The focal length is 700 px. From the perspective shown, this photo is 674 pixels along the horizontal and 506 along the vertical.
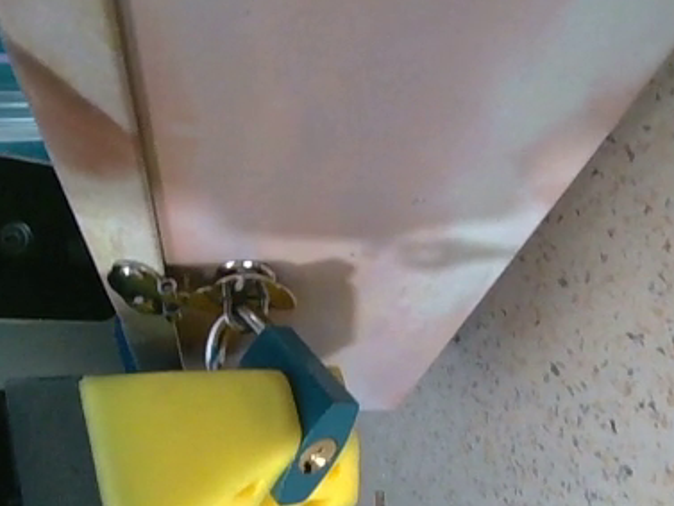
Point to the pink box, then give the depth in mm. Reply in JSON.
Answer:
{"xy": [383, 63], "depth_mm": 89}

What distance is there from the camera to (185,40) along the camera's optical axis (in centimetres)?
8.5

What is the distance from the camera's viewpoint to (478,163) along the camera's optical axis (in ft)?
0.358

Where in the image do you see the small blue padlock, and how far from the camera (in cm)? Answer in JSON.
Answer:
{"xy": [306, 403], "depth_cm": 12.4}

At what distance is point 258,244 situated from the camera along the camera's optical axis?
0.131 metres

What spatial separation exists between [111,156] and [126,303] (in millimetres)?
51

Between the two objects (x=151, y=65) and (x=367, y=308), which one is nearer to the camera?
(x=151, y=65)

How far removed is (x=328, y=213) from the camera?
0.122 m

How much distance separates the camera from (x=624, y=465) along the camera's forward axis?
16.9cm

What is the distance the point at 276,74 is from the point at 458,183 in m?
0.038

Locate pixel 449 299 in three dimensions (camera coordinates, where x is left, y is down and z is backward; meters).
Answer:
(-0.026, 0.011, -0.157)

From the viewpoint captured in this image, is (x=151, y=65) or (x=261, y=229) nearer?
(x=151, y=65)

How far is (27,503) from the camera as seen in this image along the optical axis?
140mm

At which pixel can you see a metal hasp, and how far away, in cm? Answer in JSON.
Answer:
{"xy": [226, 295], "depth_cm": 14.2}

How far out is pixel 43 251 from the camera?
18.6 cm

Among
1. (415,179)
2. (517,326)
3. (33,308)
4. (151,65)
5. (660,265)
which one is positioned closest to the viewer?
(151,65)

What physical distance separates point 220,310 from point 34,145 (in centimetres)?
76.4

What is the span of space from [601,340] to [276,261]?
0.092 metres

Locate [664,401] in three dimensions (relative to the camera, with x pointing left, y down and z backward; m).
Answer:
(-0.075, 0.034, -0.154)

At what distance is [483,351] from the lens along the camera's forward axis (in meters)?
0.247
